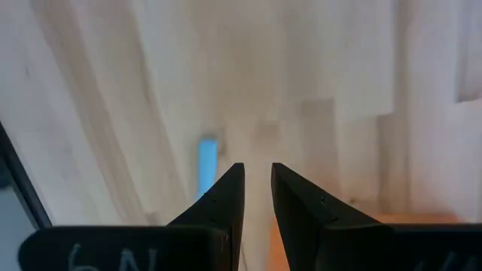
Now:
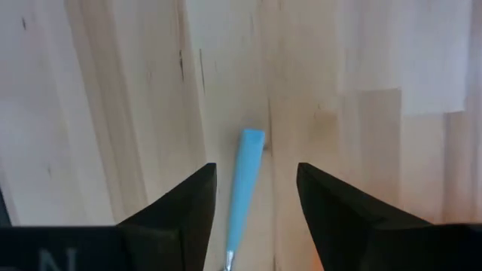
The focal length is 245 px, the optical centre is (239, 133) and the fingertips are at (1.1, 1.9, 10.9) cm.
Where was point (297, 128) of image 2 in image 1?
[246, 135]
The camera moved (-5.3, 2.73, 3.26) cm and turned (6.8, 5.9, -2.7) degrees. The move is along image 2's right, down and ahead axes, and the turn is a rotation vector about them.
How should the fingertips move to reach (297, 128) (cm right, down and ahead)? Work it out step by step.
In image 1: (246, 135)
Lens distortion: small
Without the rotation = (246, 135) rotated by (-6.8, -5.9, 2.7) degrees = (220, 164)
Disparity in x = 220 - 297 = -77 px
Pixels from centre = 220 - 239 = -19 px
Depth = (focal length × move right - pixels from centre × move ahead) / disparity = (245 × (-5.3) - (-19) × 3.26) / (-77) = (-1298.5 - (-61.94)) / (-77) = -1236.56 / (-77) = 16.1 cm
Right of the camera = (x - centre x) × depth / focal length = (297 - 239) × 16.1 / 245 = 3.8 cm
Down from the camera = (y - centre y) × depth / focal length = (128 - 133) × 16.1 / 245 = -0.3 cm
Offset = (right, down, depth) - fingertips = (3.8, -0.3, 16.1) - (1.1, 1.9, 10.9) = (2.7, -2.2, 5.2) cm
Between the fingers? no
